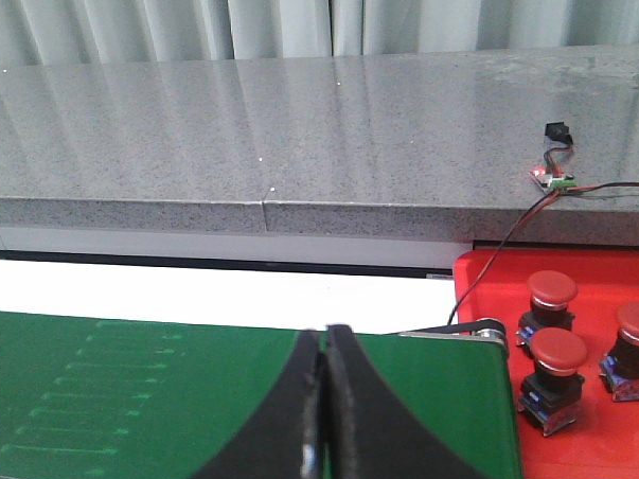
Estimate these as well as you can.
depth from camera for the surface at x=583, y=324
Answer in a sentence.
The picture puts the surface at x=583, y=324 at a depth of 49.0 cm.
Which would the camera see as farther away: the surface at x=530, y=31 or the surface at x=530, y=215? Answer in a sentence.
Depth comparison of the surface at x=530, y=31 and the surface at x=530, y=215: the farther is the surface at x=530, y=31.
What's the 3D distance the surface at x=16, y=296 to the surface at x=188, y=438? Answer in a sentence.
The surface at x=188, y=438 lies at a distance from the surface at x=16, y=296 of about 38.2 cm.
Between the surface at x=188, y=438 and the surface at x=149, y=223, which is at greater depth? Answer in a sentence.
Checking the surface at x=188, y=438 against the surface at x=149, y=223, the farther from the camera turns out to be the surface at x=149, y=223.
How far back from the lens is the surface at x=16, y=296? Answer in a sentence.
Judging by eye, the surface at x=16, y=296 is 61.0 cm from the camera.
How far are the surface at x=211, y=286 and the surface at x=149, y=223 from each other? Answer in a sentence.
The actual distance between the surface at x=211, y=286 and the surface at x=149, y=223 is close to 10.0 cm.
